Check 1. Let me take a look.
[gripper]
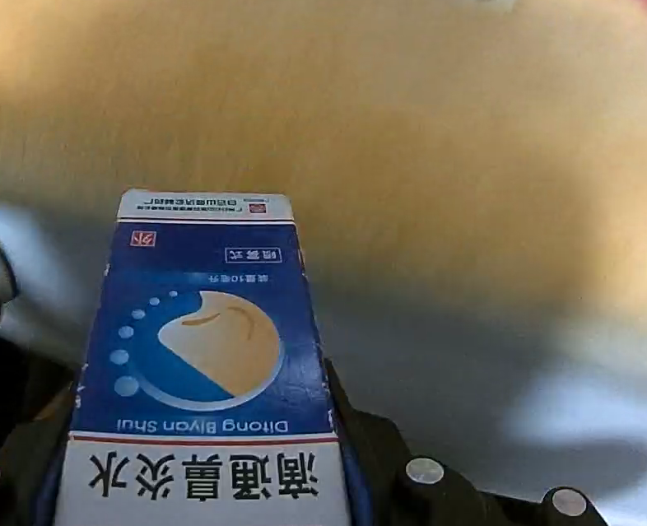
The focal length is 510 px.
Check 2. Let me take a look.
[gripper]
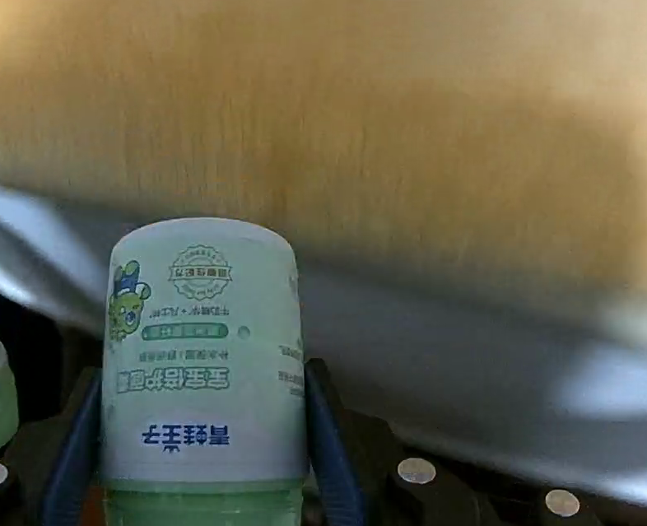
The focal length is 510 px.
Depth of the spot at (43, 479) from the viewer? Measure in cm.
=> Close to 6.8 cm.
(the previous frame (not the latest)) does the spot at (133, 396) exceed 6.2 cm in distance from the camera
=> Yes
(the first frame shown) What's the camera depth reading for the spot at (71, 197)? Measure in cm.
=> It's 18.2 cm away.
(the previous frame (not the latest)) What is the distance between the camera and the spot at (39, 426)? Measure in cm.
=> About 8.0 cm from the camera.
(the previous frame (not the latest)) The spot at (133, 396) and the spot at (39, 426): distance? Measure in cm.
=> About 1.9 cm apart.
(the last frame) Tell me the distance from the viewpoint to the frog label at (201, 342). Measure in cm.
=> It's about 9.3 cm away.
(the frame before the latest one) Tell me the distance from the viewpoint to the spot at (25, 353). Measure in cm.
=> Estimated at 50.4 cm.
